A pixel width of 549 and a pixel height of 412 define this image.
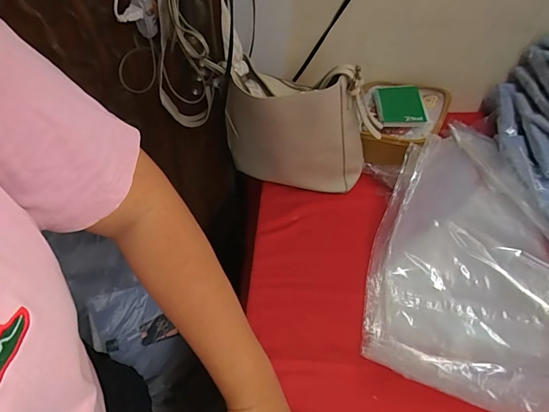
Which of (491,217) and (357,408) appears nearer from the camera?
(357,408)

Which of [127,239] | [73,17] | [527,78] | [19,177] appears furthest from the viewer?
[527,78]

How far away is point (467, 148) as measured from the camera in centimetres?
76.2

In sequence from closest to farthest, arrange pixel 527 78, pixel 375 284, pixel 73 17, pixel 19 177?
pixel 19 177 < pixel 375 284 < pixel 73 17 < pixel 527 78

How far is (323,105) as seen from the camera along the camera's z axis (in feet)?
1.792

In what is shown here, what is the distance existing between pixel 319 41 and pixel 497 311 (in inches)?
26.97

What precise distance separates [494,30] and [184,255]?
2.571ft

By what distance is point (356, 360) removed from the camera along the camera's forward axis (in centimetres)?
50.1

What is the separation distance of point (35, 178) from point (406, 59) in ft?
3.064

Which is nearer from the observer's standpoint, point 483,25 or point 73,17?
point 73,17

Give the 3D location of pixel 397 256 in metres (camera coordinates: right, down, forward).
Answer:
(0.182, 0.076, 0.591)

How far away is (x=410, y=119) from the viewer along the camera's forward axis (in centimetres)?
71.6

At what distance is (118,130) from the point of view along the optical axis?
0.991 feet

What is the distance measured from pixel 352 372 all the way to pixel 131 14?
59.2 centimetres

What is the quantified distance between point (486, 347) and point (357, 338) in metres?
0.158

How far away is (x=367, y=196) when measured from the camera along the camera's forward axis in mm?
704

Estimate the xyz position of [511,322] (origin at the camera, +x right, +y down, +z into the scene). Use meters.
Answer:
(0.313, 0.155, 0.537)

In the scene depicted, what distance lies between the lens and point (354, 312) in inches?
21.56

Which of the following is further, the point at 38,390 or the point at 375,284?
the point at 375,284

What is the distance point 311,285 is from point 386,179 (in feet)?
0.850

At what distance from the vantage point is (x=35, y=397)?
0.210 metres

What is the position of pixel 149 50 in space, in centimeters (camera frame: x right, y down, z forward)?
(-21.9, -27.2, 65.8)

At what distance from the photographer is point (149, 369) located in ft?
2.725
